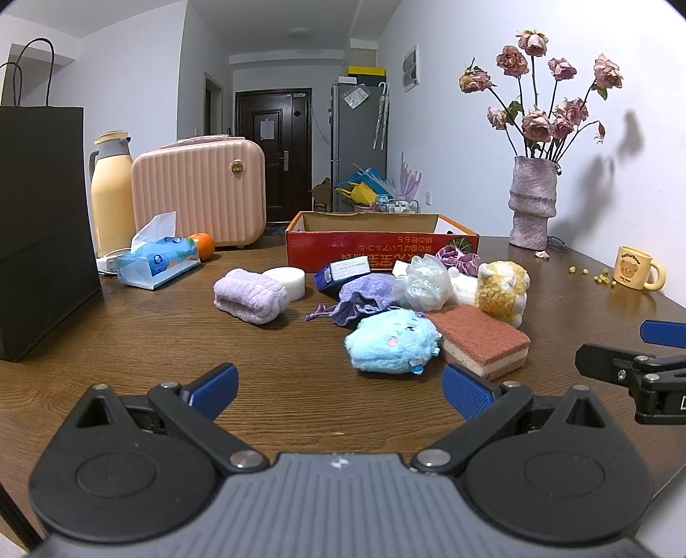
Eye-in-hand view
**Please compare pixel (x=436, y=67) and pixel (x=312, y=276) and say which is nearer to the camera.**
pixel (x=312, y=276)

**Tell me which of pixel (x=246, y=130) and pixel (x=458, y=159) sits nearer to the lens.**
pixel (x=458, y=159)

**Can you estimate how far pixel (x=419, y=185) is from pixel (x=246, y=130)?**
11.0ft

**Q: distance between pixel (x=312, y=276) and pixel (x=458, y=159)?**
4.6ft

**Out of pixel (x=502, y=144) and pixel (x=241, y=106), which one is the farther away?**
pixel (x=241, y=106)

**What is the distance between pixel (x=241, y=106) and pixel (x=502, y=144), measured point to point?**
14.2ft

